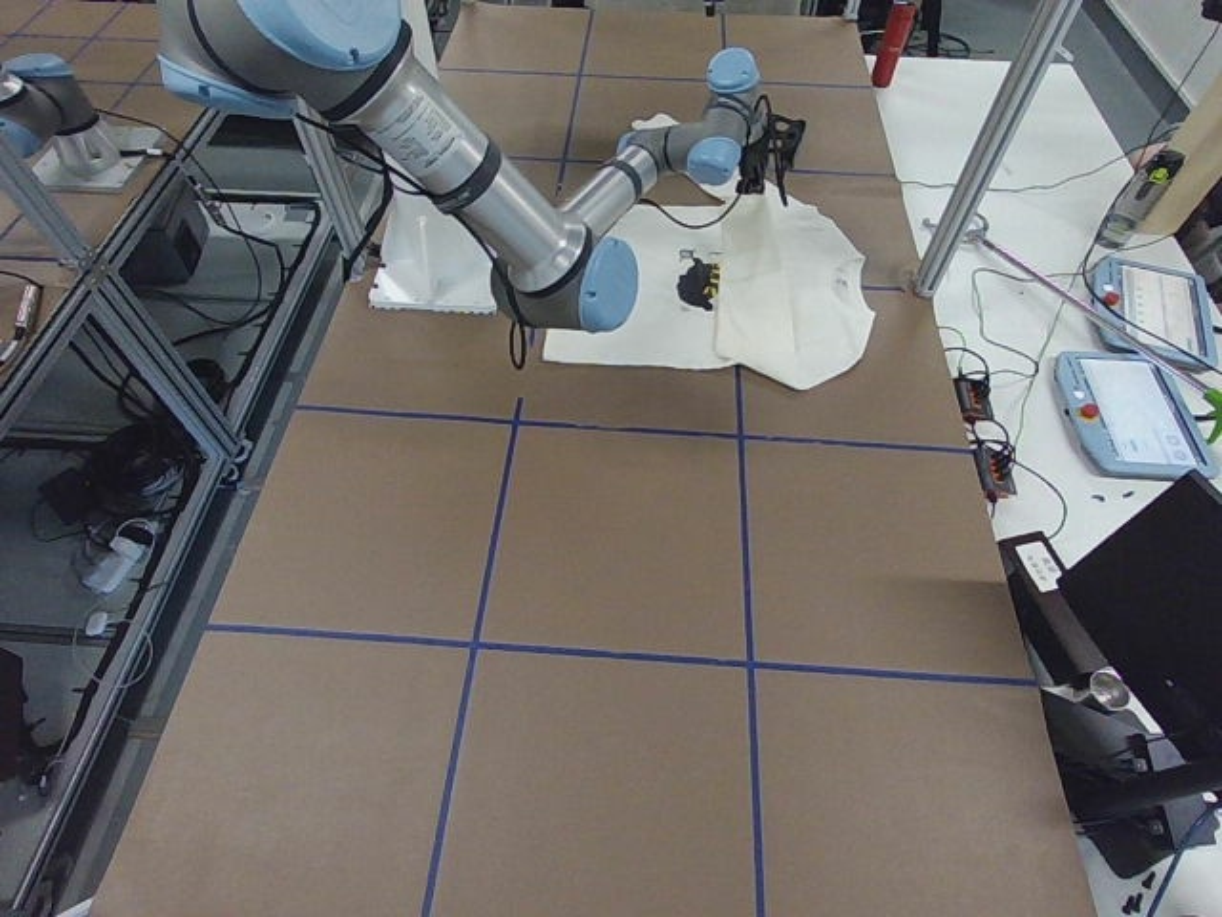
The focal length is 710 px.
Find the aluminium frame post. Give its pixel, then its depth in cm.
(1045, 35), 101.8 cm
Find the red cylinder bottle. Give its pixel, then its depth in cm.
(898, 31), 198.5 cm
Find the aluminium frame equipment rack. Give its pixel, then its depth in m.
(151, 384), 1.816 m
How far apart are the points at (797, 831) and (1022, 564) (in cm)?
58.1
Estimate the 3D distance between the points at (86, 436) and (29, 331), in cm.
84.2
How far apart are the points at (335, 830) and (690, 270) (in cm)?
116.6
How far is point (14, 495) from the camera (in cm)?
204.3
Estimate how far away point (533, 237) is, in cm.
79.3
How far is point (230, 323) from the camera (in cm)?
242.9
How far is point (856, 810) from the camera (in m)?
0.90
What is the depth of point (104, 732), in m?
1.70
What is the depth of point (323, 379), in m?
1.31
